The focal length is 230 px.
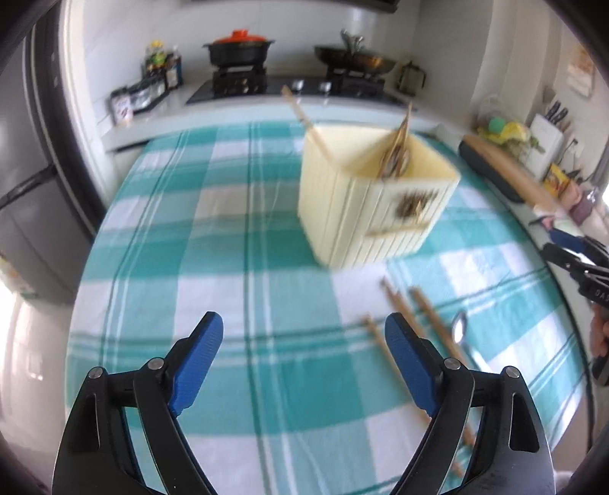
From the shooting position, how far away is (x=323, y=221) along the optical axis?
0.24 metres

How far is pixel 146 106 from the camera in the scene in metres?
0.50

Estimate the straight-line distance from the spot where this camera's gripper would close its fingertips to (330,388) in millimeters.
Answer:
113

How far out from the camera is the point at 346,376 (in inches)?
7.84

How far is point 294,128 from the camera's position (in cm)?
52.1

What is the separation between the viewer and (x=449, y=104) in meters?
0.72

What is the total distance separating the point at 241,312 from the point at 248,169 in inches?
10.58

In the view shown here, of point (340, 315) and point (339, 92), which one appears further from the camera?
point (339, 92)

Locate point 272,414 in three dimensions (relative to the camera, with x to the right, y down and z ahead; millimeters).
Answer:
(-26, 144, 171)

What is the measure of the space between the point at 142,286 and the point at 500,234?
2.039ft

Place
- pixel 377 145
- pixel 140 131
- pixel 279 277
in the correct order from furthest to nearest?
pixel 140 131, pixel 377 145, pixel 279 277

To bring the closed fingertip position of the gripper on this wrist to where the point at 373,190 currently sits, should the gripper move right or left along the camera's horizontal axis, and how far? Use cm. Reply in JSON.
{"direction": "right", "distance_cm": 5.9}

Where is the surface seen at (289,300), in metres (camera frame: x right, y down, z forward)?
(-0.014, 0.052, 0.247)

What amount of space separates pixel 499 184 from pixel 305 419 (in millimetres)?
646

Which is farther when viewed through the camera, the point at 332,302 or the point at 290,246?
the point at 290,246

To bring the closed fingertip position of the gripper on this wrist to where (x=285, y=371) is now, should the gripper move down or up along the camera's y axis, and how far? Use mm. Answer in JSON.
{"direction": "down", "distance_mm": 77}

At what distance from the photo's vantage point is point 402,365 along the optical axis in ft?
0.28

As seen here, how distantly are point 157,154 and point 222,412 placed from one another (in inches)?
20.48

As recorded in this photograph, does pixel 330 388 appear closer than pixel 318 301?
Yes

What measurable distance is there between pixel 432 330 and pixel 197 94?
2.739 ft

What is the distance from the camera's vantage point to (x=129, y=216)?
0.31 meters

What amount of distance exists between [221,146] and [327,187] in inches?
13.80

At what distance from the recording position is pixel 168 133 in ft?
1.57

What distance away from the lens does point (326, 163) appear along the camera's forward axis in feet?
0.67

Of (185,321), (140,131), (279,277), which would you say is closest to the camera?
(185,321)

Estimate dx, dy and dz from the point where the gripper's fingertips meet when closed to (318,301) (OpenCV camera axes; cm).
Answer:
(1.7, 1.9, 11.8)

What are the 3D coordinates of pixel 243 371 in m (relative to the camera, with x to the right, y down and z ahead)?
(-0.055, 0.111, 0.195)
